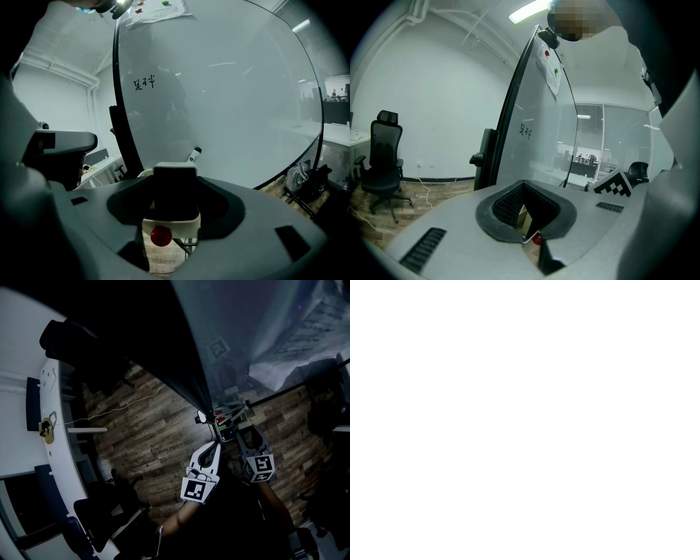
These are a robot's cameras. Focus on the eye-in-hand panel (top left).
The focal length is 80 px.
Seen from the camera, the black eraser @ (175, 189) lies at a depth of 0.082 m.
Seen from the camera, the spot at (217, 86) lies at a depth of 0.131 m.
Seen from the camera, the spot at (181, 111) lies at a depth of 0.143 m.
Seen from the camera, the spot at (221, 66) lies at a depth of 0.122 m.
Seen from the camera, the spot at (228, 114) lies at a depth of 0.138 m.
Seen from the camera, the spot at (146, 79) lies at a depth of 0.137 m.
